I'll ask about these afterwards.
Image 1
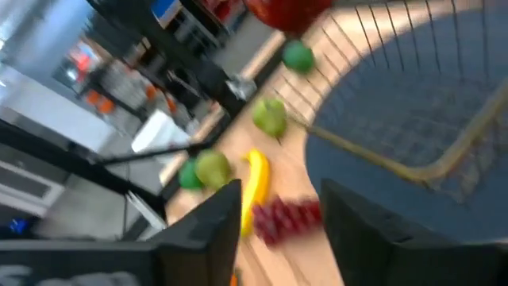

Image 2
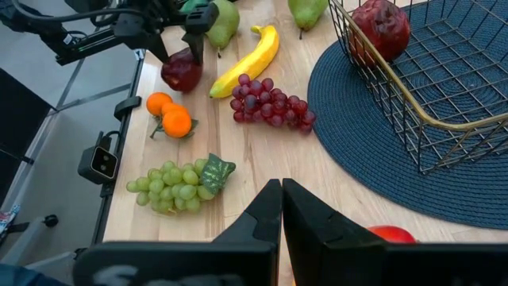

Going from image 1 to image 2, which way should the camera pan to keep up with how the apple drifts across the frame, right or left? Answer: left
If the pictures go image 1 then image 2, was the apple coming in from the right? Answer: yes
